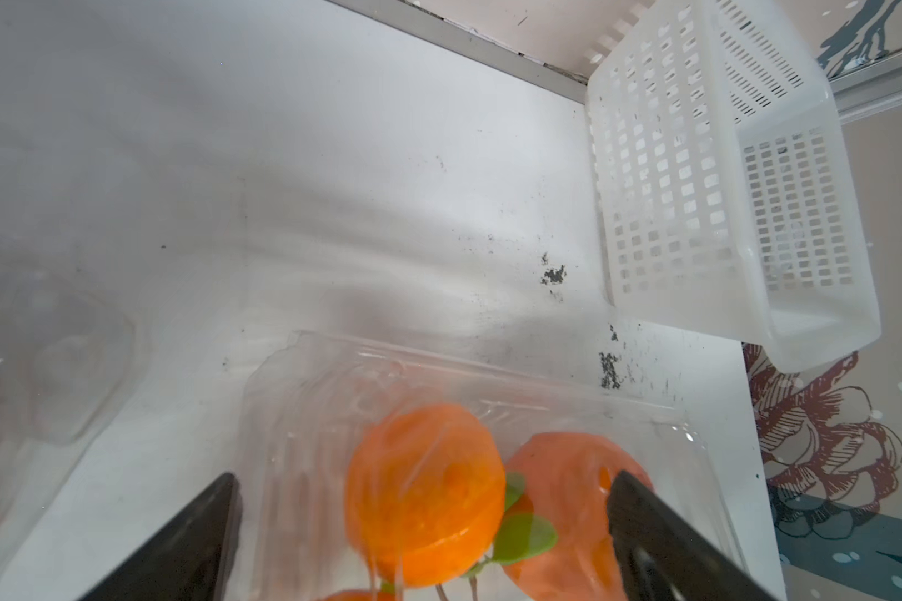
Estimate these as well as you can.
Q1. Would the left arm have the shorter reach to the container seen at (16, 358), if arms stood at the photo's left and right edges?
A1. yes

Q2. Which border of the image, right or left, is farther from the white perforated basket seen at (731, 207)?
A2. left

Q3. For the longest reach from an image edge to the container seen at (16, 358), should the arm enter from the left or right edge?
A3. right

